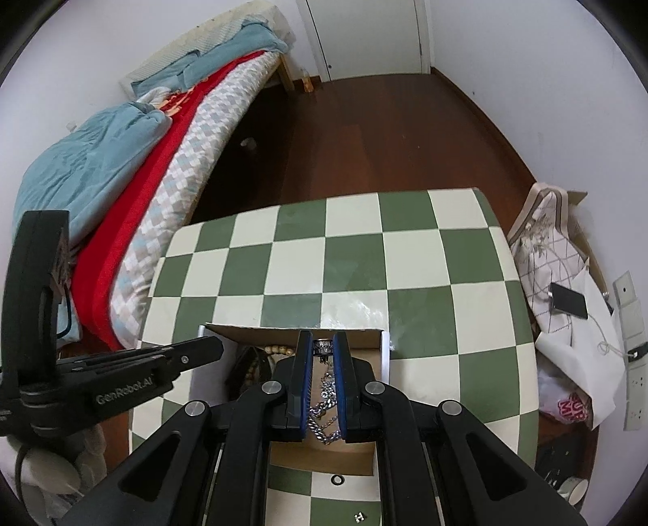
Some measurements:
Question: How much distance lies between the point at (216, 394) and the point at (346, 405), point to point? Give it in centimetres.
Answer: 21.9 centimetres

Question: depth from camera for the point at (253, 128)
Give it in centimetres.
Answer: It's roughly 145.3 centimetres from the lens.

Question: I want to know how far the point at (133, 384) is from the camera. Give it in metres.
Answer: Somewhere near 0.078 metres.

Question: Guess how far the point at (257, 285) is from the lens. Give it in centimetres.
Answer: Around 32.4 centimetres.

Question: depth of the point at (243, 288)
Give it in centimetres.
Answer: 32.7 centimetres, roughly.

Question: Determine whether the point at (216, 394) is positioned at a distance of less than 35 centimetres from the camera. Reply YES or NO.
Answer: YES

